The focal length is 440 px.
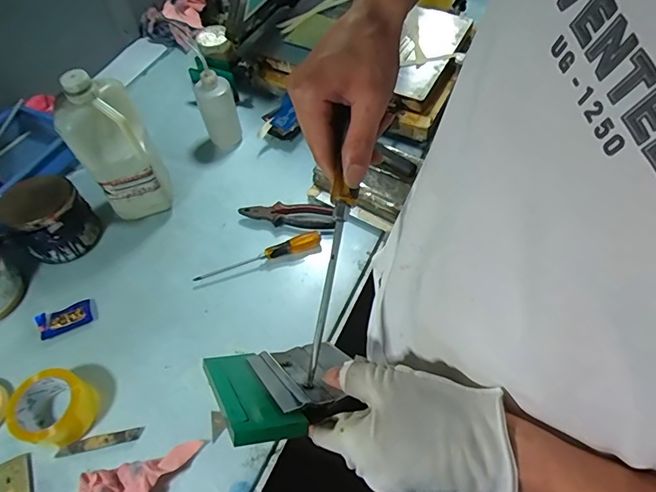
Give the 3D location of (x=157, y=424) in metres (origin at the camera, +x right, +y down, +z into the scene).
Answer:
(-0.263, 0.275, 0.678)

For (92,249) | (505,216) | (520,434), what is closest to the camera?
(505,216)

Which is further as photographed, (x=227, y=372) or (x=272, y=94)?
(x=272, y=94)

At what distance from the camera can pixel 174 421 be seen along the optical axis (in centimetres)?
68.1

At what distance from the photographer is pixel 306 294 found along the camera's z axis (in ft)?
2.620

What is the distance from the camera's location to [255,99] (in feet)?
3.491

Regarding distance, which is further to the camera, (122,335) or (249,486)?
(122,335)

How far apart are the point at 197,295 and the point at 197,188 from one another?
0.262 metres

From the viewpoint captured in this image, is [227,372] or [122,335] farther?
[122,335]

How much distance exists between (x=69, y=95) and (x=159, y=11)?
0.698 m

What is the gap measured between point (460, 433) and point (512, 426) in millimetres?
33

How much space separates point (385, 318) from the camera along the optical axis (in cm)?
38.4

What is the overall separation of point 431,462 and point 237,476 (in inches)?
18.01

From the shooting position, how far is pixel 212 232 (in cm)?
87.2

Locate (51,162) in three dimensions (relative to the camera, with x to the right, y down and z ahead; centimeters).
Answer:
(-59.7, -18.1, 94.9)

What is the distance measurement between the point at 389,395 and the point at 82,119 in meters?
0.669

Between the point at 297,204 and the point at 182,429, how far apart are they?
0.456 metres

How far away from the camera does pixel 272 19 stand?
125.5 centimetres

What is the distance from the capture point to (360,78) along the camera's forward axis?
31.3 centimetres

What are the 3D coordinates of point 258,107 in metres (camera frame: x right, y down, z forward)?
(-0.168, -0.336, 1.067)

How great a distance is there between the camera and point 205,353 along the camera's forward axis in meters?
0.746

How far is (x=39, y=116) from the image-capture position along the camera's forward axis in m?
1.039

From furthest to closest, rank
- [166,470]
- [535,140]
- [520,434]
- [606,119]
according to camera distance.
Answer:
[166,470] > [520,434] > [535,140] > [606,119]
